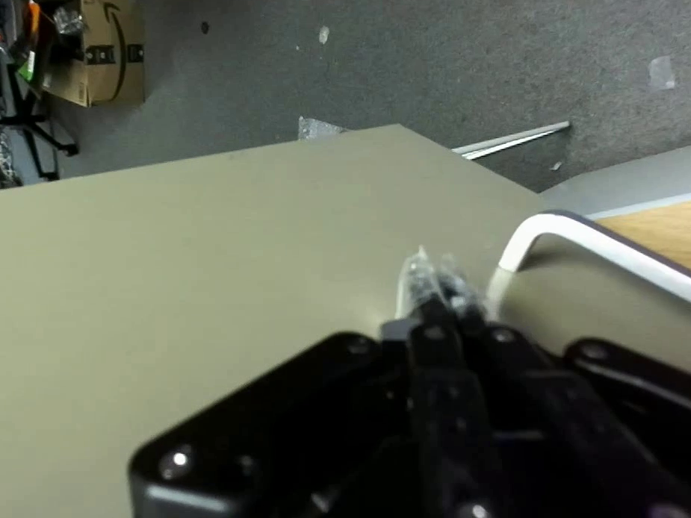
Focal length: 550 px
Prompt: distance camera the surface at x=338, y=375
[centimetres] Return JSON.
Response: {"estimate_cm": 11.0}

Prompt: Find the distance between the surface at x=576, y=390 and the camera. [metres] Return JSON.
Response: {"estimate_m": 0.100}

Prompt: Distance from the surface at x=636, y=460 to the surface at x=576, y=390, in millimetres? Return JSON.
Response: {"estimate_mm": 20}

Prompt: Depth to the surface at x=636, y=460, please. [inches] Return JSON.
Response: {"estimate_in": 3.2}

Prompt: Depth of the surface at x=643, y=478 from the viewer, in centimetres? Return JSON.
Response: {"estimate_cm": 7.6}

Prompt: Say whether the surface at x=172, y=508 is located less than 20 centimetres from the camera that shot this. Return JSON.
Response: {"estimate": true}

